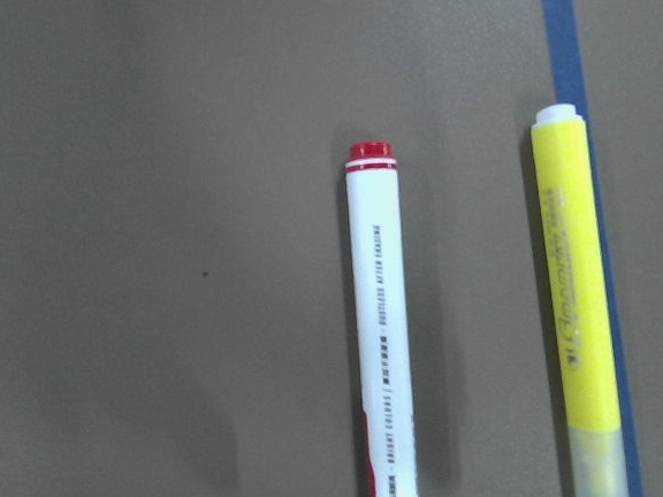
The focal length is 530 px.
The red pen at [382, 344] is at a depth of 15.9 cm.
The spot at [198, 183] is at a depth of 17.2 cm.
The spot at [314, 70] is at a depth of 17.2 cm.
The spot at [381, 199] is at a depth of 15.9 cm.
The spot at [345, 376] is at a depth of 17.2 cm.
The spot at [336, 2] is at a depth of 17.2 cm.
